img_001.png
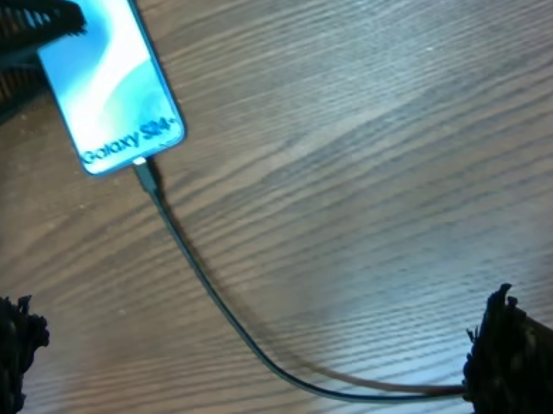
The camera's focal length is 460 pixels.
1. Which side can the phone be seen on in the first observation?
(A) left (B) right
(A)
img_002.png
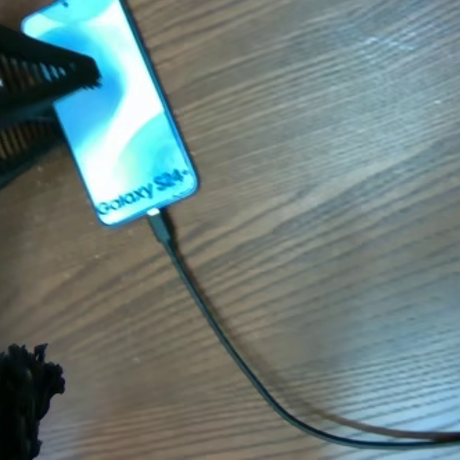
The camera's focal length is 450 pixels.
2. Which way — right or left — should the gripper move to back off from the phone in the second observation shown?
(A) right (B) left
(A)
